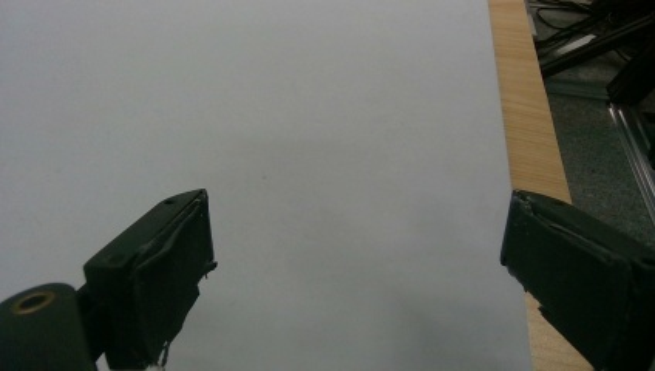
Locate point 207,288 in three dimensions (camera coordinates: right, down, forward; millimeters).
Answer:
(-45, 39, 128)

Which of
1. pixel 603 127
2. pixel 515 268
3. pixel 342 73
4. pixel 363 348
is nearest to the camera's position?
pixel 515 268

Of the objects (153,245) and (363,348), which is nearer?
(153,245)

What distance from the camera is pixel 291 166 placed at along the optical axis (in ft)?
0.529

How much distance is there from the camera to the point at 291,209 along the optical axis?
0.148 metres

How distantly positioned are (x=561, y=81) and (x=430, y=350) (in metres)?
1.258

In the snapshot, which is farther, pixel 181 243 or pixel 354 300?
pixel 354 300

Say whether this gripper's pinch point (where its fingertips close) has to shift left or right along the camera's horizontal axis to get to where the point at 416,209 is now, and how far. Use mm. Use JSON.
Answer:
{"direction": "right", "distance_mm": 31}

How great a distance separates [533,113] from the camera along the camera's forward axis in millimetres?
205

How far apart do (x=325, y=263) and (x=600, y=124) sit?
1168 millimetres

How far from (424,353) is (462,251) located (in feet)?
0.146

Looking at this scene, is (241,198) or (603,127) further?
(603,127)

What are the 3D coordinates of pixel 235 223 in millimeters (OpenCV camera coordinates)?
(-39, 16, 143)

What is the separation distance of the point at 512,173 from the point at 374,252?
9.5 cm

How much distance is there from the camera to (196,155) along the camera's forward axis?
163mm

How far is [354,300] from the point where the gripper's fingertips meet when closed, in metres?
0.040

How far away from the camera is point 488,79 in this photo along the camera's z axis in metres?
0.202

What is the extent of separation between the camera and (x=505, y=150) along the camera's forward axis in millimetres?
171

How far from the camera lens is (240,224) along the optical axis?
0.470 ft

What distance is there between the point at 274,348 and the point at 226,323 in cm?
2.0

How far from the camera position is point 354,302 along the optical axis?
4.99 inches

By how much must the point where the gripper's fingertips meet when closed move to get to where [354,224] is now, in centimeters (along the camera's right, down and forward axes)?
(0.3, 1.1, 3.3)

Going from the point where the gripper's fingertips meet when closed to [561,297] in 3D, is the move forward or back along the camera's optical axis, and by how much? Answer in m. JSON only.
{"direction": "back", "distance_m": 0.037}

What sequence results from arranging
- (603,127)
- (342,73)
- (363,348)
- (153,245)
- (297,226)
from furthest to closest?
(603,127) > (342,73) > (297,226) > (363,348) > (153,245)

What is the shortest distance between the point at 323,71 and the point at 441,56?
77 mm

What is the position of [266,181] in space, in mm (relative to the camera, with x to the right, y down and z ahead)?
(-28, -2, 156)

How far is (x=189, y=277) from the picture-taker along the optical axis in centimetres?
7.8
